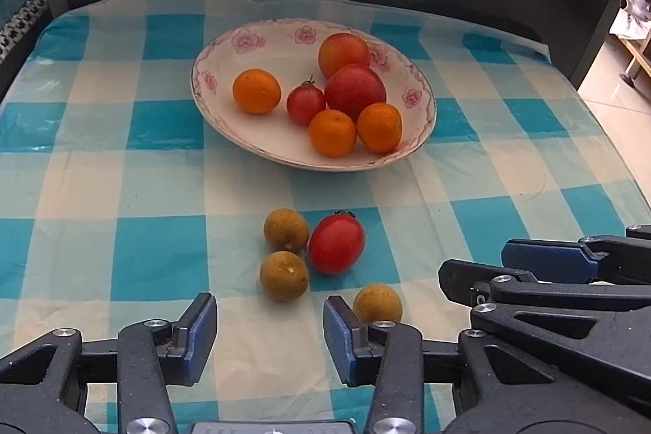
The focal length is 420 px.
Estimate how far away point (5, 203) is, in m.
0.243
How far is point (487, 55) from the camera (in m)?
0.400
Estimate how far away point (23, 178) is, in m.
0.256
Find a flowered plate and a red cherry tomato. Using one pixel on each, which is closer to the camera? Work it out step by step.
Flowered plate: pixel (282, 48), depth ~ 35.3 cm
Red cherry tomato: pixel (338, 237), depth ~ 23.0 cm
Depths: 23.0 < 35.3
Closer: red cherry tomato
